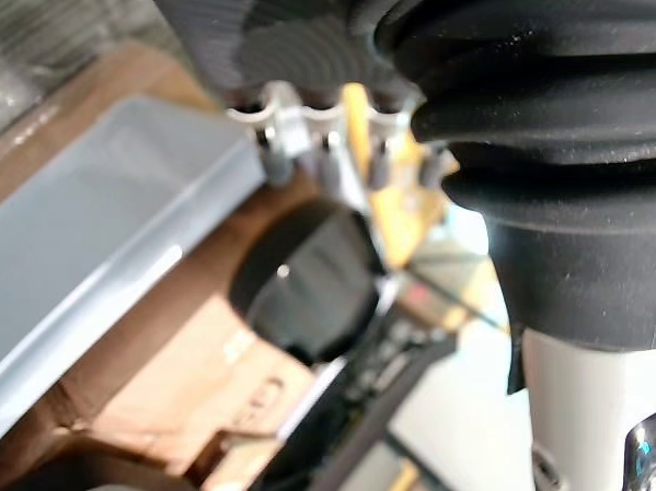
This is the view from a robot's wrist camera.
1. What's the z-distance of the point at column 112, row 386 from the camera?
0.231 metres.
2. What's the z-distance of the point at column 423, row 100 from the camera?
0.106 metres.
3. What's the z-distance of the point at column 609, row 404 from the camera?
0.073 metres.
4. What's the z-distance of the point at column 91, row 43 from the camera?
0.510 metres.
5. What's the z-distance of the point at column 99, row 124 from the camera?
0.401 metres.
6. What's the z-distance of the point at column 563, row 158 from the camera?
0.054 metres.
